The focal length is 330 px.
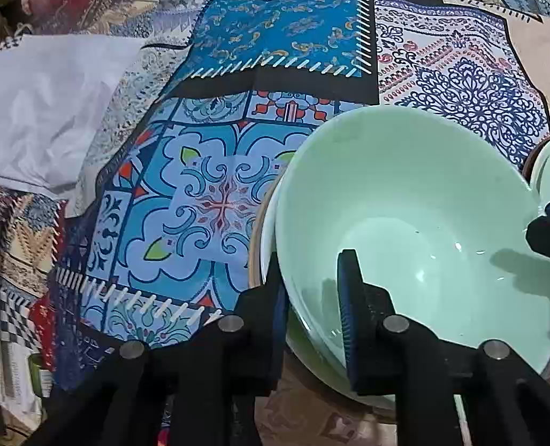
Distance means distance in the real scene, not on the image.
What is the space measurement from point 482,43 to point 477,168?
21.8 cm

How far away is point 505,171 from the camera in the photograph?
13.4 centimetres

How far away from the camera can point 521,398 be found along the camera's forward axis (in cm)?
5.0

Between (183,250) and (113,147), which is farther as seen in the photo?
(113,147)

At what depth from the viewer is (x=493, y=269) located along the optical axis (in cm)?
13.7

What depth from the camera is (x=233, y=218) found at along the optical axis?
202 mm

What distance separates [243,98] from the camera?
23.8 cm

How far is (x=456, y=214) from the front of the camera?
0.479ft

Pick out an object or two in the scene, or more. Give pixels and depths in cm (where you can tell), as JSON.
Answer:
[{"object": "mint-green bowl", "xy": [423, 229], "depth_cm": 14.9}, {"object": "folded white cloth", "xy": [32, 111]}]

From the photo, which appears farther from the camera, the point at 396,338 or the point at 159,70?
the point at 159,70

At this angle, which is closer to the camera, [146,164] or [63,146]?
[146,164]

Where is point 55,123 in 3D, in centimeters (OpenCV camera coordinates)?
(-34.1, -13.5, 40.5)

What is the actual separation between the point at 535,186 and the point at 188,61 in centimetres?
36.4

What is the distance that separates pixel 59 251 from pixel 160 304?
0.228 m

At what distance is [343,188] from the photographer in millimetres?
135

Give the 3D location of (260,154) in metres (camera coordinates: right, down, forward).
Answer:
(-0.010, -0.046, 0.215)

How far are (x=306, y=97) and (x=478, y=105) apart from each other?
14.9 cm

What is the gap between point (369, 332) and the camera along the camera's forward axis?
3.10 inches
